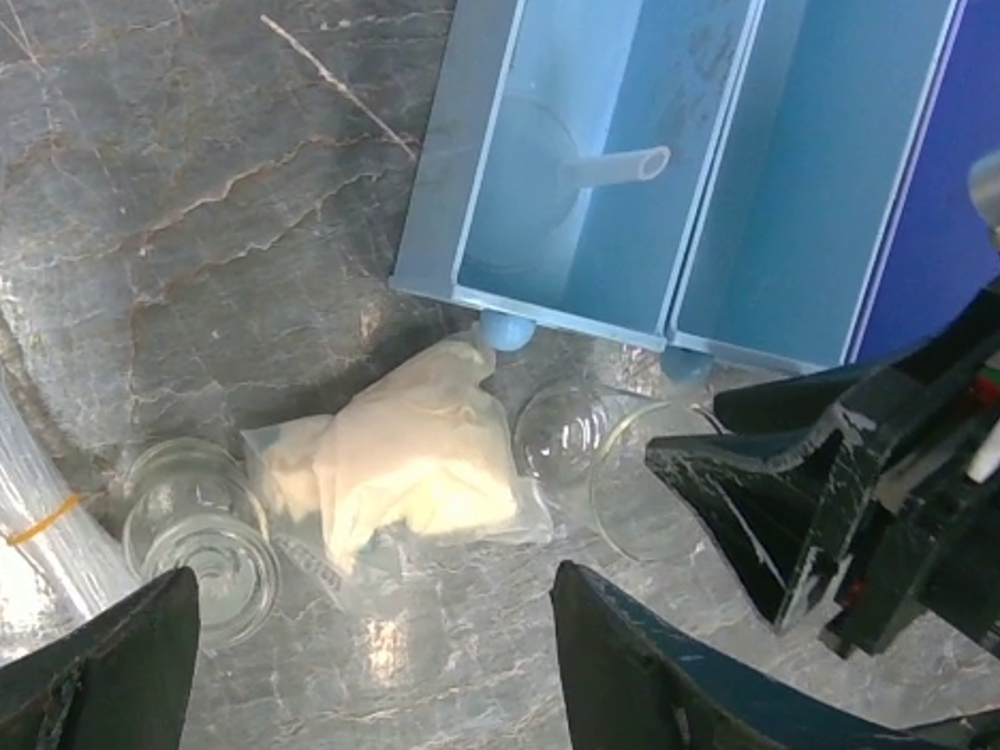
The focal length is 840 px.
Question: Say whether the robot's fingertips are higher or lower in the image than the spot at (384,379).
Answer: In the image, the robot's fingertips appear lower than the spot at (384,379).

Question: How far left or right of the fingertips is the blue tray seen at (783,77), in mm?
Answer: About 164 millimeters to the right.

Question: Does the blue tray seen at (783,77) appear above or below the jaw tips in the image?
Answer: The blue tray seen at (783,77) appears above the jaw tips in the image.

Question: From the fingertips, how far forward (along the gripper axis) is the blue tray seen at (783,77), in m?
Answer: 0.258 meters more.

